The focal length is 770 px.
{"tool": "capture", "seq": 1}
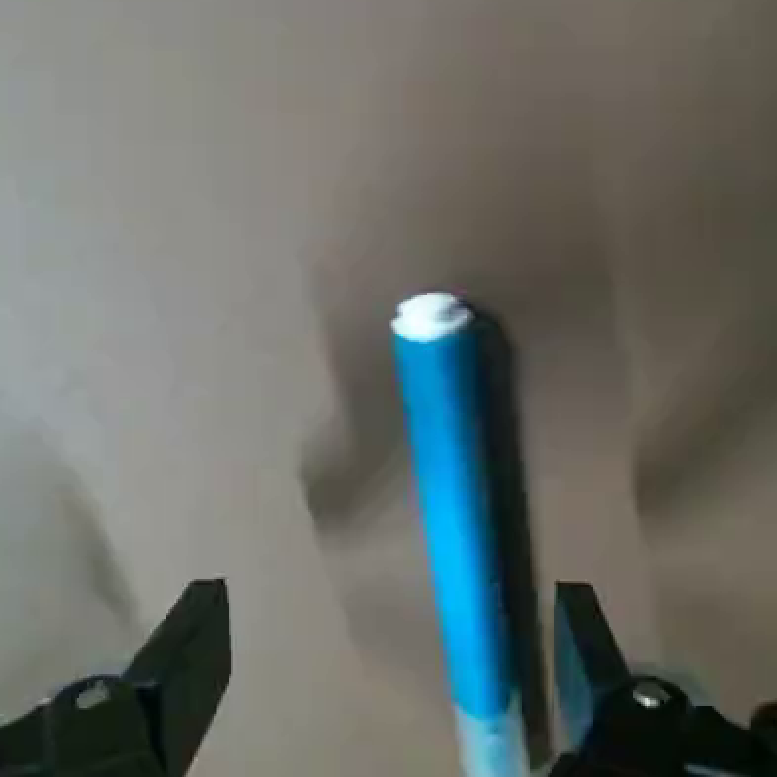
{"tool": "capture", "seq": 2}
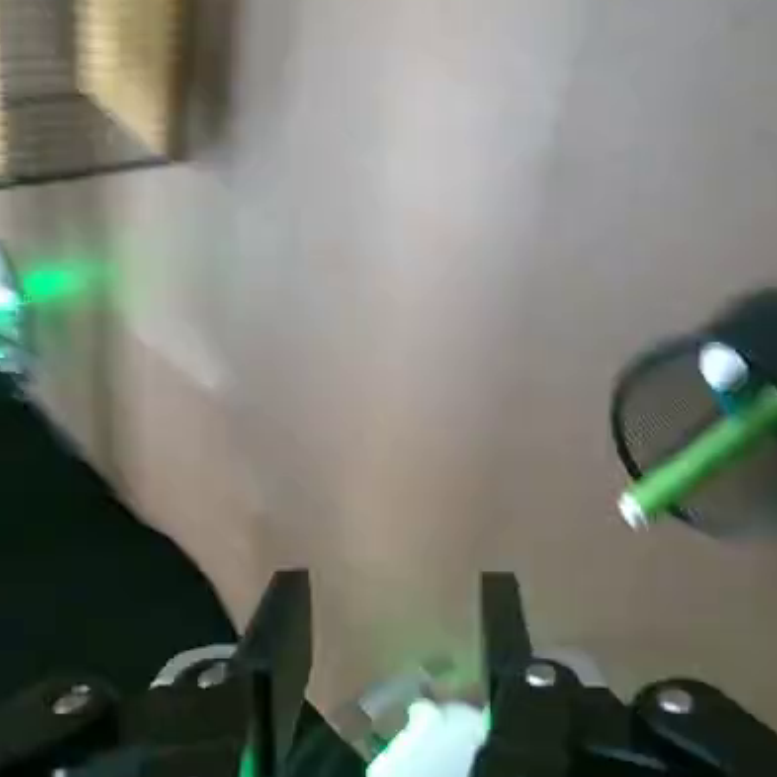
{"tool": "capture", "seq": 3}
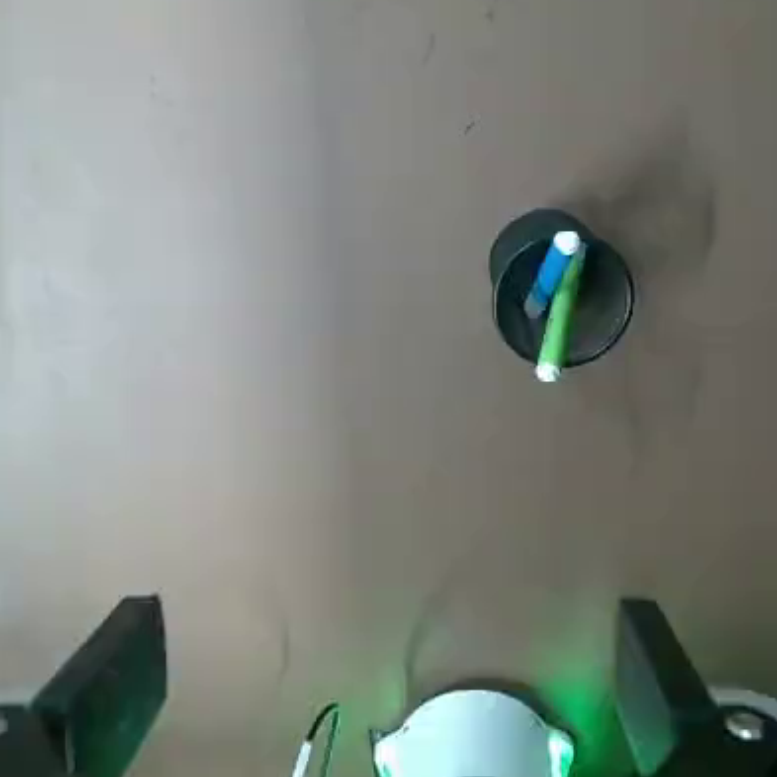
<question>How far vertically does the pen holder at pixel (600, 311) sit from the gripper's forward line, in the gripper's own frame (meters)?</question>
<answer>up: 0.031 metres</answer>
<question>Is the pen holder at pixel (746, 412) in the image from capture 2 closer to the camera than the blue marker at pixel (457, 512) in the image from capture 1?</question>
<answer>nope</answer>
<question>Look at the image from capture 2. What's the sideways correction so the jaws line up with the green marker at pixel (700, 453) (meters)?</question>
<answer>right: 0.118 metres</answer>
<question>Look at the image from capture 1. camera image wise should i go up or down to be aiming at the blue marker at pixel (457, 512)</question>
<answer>up</answer>
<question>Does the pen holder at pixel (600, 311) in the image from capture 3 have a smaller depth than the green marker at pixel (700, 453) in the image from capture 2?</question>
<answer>nope</answer>
